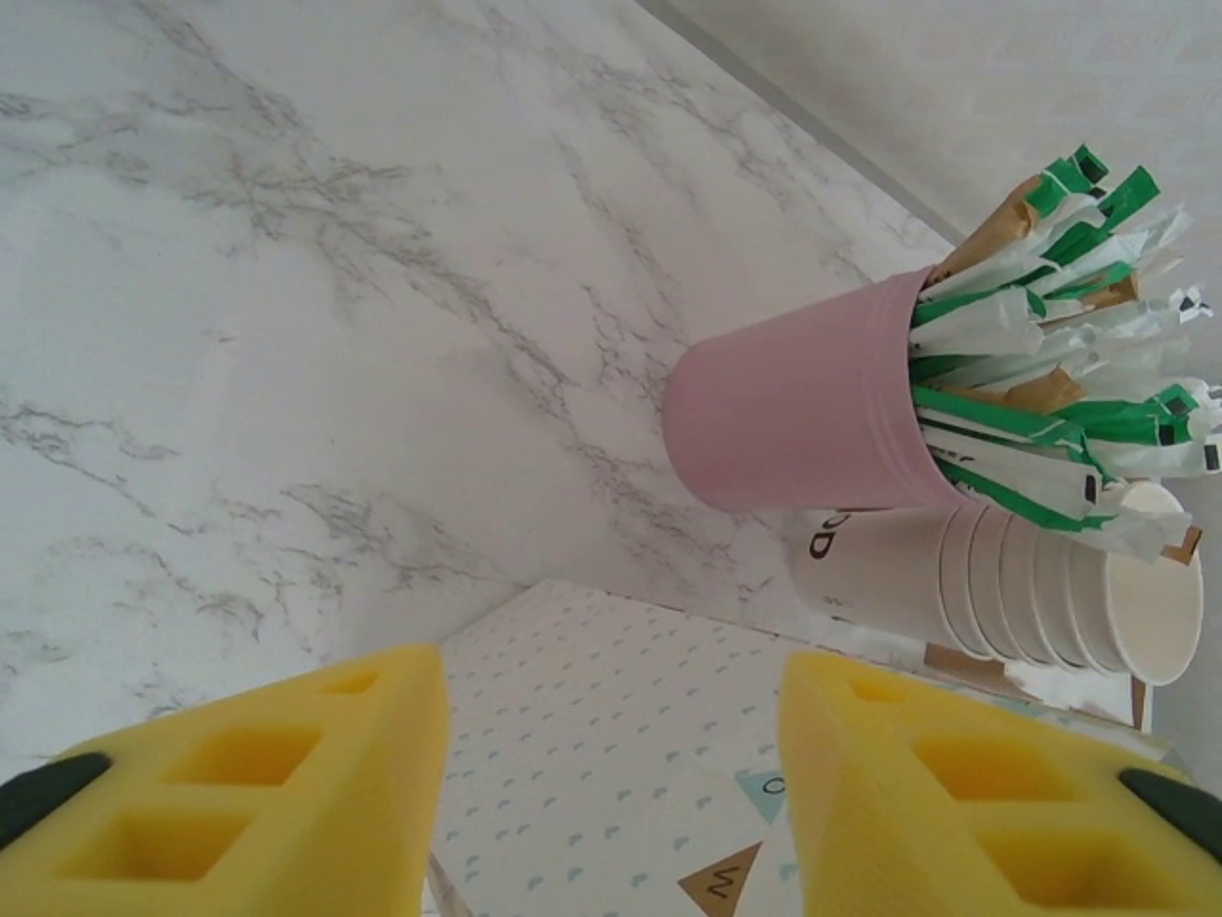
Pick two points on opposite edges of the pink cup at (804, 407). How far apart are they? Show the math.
Real size ≈ 9.6 cm
Opposite edges: (789, 315), (822, 507)
Size in pixels = √((822 - 789)² + (507 - 315)²) = 195 px
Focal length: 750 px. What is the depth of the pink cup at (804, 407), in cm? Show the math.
Distance from the camera = focal length · real size / size in pixels = 750 · 9.6 / 195 = 36.9 cm
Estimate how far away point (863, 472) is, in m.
0.33
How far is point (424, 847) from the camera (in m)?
0.09
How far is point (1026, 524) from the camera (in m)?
0.34
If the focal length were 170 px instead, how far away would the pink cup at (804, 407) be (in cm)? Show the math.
Distance from the camera = focal length · real size / size in pixels = 170 · 9.6 / 195 = 8.4 cm
